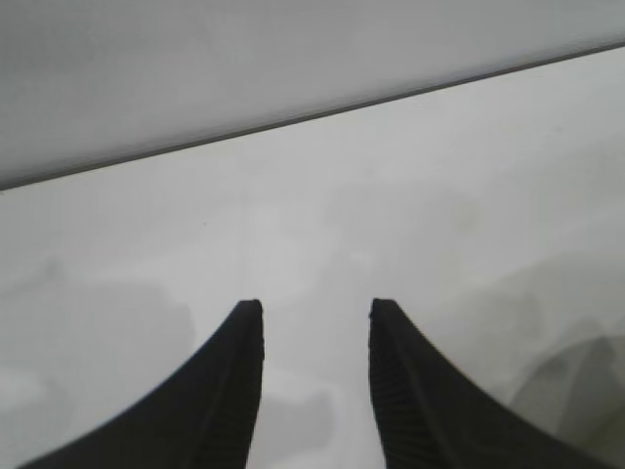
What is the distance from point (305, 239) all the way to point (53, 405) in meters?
0.147

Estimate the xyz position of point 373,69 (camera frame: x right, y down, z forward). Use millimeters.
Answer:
(35, -97, 324)

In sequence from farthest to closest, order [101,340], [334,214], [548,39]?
[548,39] > [334,214] > [101,340]

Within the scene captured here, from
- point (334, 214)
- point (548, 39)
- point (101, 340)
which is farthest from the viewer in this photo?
point (548, 39)

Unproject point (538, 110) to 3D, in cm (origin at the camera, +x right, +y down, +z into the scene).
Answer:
(16.2, -8.1, 37.3)

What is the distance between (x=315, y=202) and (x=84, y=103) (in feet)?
0.438

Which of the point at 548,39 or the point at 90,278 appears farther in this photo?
the point at 548,39

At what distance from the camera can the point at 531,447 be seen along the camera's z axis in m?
0.066

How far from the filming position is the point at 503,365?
299 mm

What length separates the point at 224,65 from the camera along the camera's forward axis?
267mm

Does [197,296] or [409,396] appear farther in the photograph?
[197,296]

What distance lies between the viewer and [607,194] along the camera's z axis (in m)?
0.362

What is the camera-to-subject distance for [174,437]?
0.067 m

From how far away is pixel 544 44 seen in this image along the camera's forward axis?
37.4 centimetres

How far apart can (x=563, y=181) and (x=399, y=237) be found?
13.8cm

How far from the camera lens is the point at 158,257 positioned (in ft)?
0.873

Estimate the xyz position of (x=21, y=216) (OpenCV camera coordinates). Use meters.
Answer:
(-0.148, -0.003, 0.254)

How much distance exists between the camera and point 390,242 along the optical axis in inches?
12.04

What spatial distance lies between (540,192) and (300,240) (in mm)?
176

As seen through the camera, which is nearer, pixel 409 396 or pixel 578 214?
pixel 409 396

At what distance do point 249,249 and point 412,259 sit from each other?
0.099 m

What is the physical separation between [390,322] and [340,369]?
0.581 feet

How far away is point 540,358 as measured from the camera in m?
0.306
